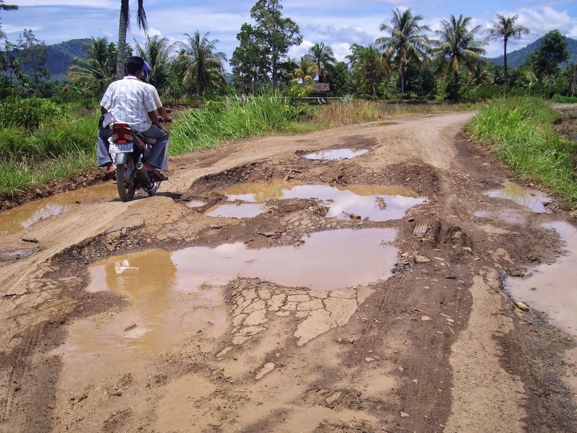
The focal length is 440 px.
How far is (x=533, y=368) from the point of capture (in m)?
2.53

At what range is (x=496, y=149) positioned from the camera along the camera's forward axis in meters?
8.75

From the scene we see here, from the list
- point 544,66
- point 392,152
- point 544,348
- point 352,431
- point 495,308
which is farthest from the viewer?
point 544,66

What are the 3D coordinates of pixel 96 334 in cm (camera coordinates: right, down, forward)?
(-128, 78, 293)

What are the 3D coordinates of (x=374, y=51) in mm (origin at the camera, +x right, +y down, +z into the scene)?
(8400, -16113, 43156)

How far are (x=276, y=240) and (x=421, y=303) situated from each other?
1817 millimetres

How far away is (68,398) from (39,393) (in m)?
0.18

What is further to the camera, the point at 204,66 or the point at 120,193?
the point at 204,66

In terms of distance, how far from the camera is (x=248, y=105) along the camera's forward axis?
12227mm

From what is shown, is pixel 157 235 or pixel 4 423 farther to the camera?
pixel 157 235

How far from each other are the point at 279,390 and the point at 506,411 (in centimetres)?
112

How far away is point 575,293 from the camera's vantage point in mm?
3551

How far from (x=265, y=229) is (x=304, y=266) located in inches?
40.1

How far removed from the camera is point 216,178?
24.3 ft

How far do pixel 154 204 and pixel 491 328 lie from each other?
3.82 meters

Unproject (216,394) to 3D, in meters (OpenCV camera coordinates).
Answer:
(-0.37, 0.92, 2.28)

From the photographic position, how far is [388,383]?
2.35m

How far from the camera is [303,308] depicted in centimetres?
315

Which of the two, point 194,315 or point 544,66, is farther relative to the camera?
point 544,66

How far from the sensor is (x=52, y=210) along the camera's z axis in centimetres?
639

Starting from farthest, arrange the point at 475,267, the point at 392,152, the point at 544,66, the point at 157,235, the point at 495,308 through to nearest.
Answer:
the point at 544,66 > the point at 392,152 > the point at 157,235 > the point at 475,267 > the point at 495,308

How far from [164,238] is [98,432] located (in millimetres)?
2806

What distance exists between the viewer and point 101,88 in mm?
37656
